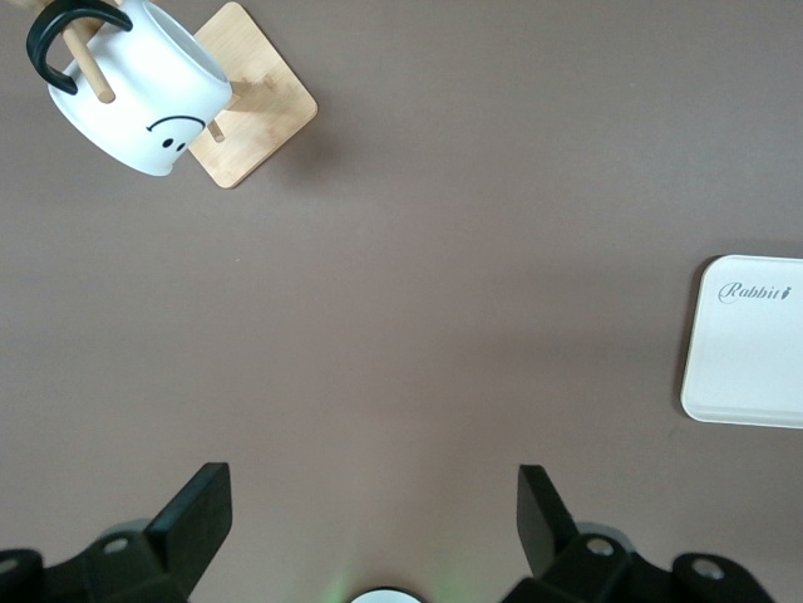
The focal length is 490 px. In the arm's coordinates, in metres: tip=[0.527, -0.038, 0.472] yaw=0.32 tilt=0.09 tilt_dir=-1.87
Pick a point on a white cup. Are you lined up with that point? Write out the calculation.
White cup: at (171, 87)
Where the gripper would land: (416, 296)
Gap right in the image ≈ -0.158 m
Gap up in the image ≈ 0.187 m
Image right, in the arm's axes = (cos(yaw), sin(yaw)) = (cos(0.32), sin(0.32)) = (0.949, 0.315)
Image up, in the arm's axes = (-sin(yaw), cos(yaw)) = (-0.315, 0.949)
Move = gap right × image right + gap up × image up = -0.158 × (0.949, 0.315) + 0.187 × (-0.315, 0.949) = (-0.209, 0.128) m
Target = tip + move = (0.527, -0.038) + (-0.209, 0.128) = (0.318, 0.090) m
Distance to move = √((-0.209)² + 0.128²) = 0.245 m
Lined up (within 0.02 m)? 0.245 ≥ 0.02, so no
